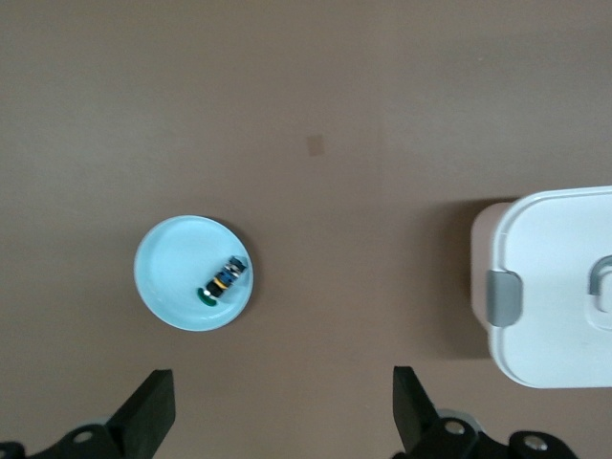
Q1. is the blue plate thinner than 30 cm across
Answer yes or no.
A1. Yes

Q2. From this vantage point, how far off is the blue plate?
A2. 58.7 cm

